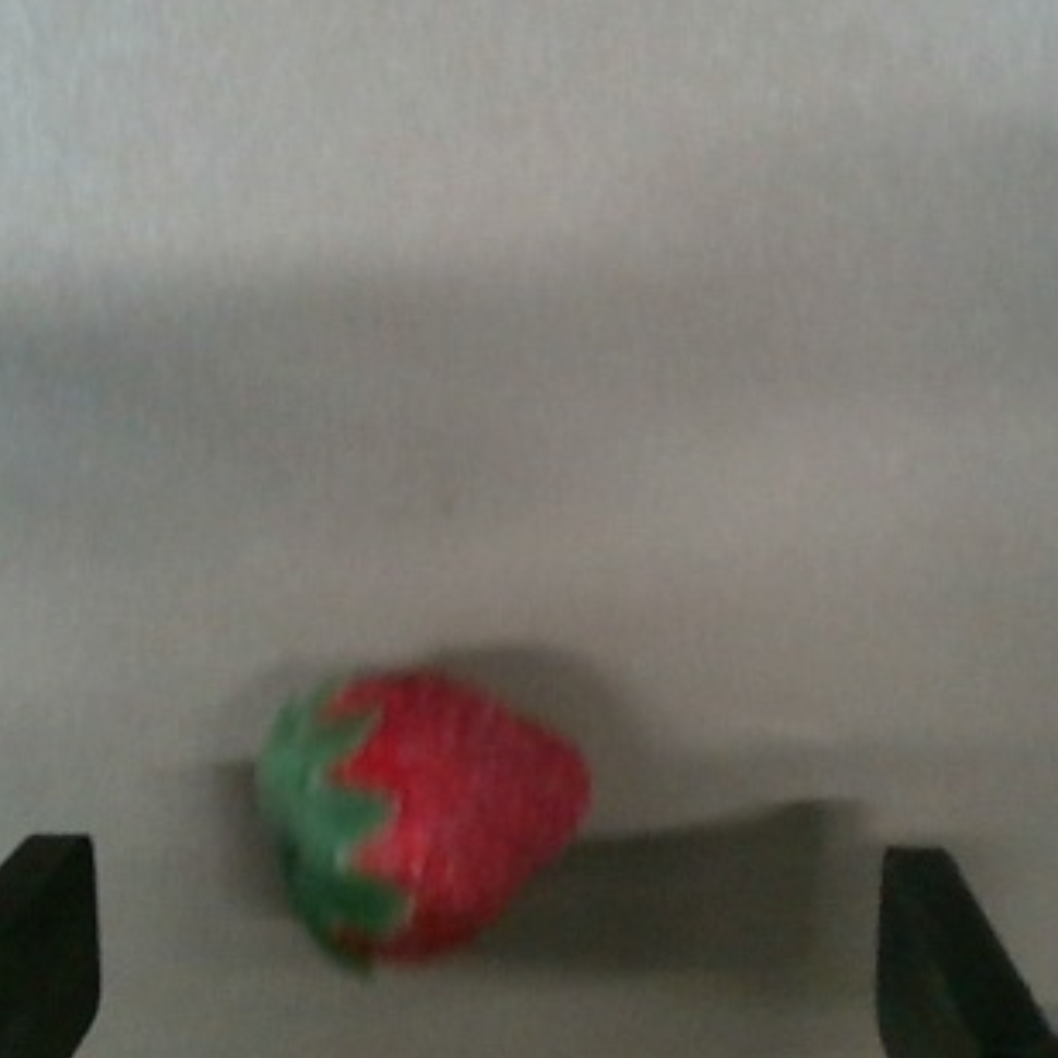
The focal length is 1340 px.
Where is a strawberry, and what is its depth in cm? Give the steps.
Pixel: (413, 798)
Endpoints: (284, 853), (581, 758)
Size in pixels = √((581 − 284)² + (853 − 758)²) = 312 px
Physical size ≈ 3.5 cm
Depth = focal length × physical size ÷ size in pixels = 1340 × 3.5 ÷ 312 = 15.0 cm
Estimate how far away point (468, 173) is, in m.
0.146
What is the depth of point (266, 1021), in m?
0.168
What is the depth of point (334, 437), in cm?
15.3
